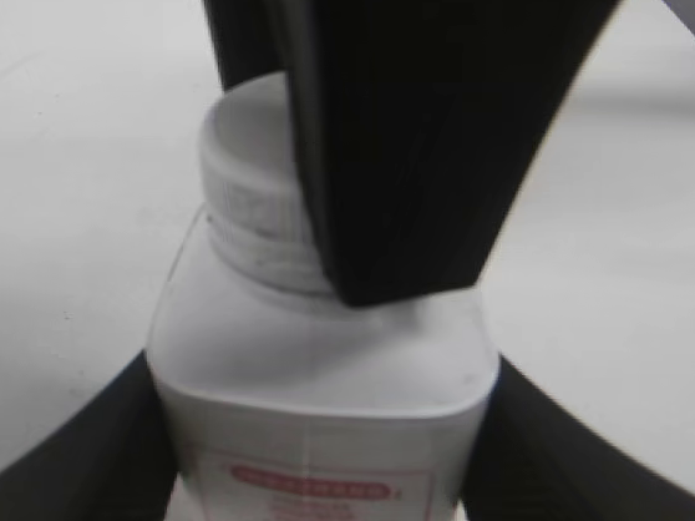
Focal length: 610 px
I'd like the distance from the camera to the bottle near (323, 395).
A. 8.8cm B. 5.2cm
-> A
